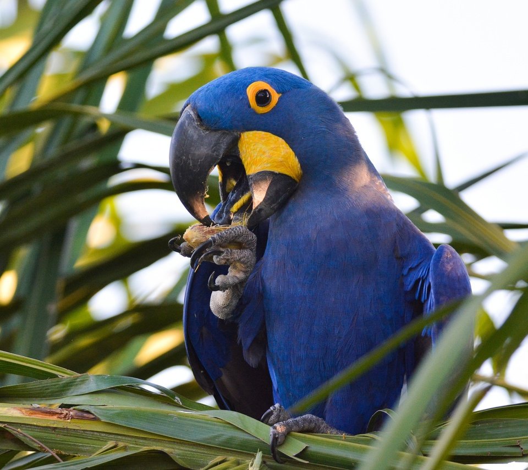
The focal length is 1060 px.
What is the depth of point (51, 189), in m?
1.108
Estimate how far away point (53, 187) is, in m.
1.107
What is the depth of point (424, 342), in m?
0.982
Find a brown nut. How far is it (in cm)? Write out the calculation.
Location: (201, 233)
Opposite edges: (183, 239), (230, 225)
Size in pixels = √((230 - 183)² + (239 - 225)²) = 49 px
Actual size ≈ 4.5 cm
Distance = focal length × actual size / size in pixels = 1060 × 4.5 / 49 = 97.3 cm
